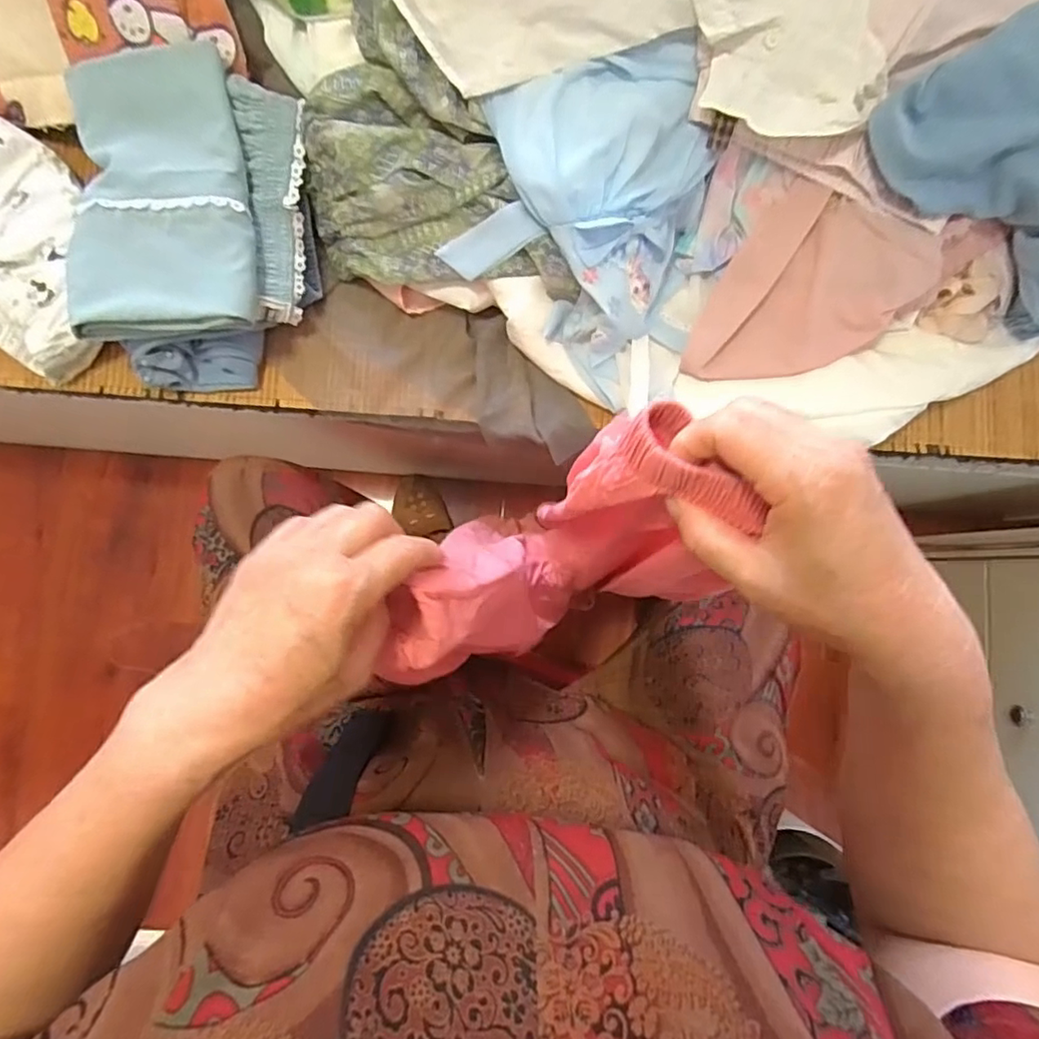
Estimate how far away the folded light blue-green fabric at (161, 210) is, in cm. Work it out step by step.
Edge pixels: (146, 48), (167, 336)
Actual size ≈ 26.2 cm
Apparent size = √((167 - 146)² + (336 - 48)²) = 289 px
Focal length ≈ 590 px
Depth = focal length · actual size / apparent size = 590 · 26.2 / 289 = 53.5 cm
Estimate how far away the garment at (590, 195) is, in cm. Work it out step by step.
Edge pixels: (684, 31), (614, 409)
Actual size ≈ 37.0 cm
Apparent size = √((684 - 614)² + (409 - 31)²) = 384 px
Depth = focal length · actual size / apparent size = 590 · 37.0 / 384 = 56.8 cm
